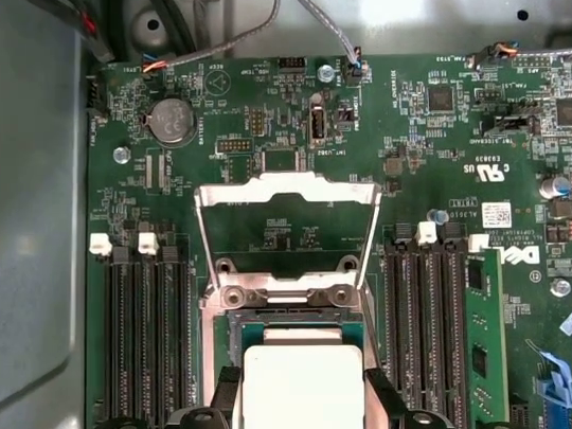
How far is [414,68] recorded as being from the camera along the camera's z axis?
193 mm

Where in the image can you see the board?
(283, 233)

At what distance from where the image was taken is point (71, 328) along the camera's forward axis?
0.178 m

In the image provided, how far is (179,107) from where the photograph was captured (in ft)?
0.603

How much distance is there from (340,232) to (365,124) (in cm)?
5.1

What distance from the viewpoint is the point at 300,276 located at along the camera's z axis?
17.8cm

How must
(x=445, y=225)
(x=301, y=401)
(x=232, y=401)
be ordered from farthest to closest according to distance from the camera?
(x=445, y=225)
(x=301, y=401)
(x=232, y=401)

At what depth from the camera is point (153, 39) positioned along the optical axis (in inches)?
8.13

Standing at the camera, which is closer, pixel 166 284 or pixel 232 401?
pixel 232 401

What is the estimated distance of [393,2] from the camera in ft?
0.687

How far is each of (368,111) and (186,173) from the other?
3.43 inches

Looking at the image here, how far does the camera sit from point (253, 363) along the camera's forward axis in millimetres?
149

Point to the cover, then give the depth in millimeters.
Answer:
(285, 182), 134 millimeters

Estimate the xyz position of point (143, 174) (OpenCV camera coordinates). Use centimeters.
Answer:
(-6.5, -1.8, 19.0)

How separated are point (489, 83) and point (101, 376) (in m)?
0.220

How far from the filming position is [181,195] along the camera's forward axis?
7.44 inches

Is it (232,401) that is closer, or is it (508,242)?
(232,401)

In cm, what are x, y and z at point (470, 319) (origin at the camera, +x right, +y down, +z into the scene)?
(7.8, 4.4, 17.9)
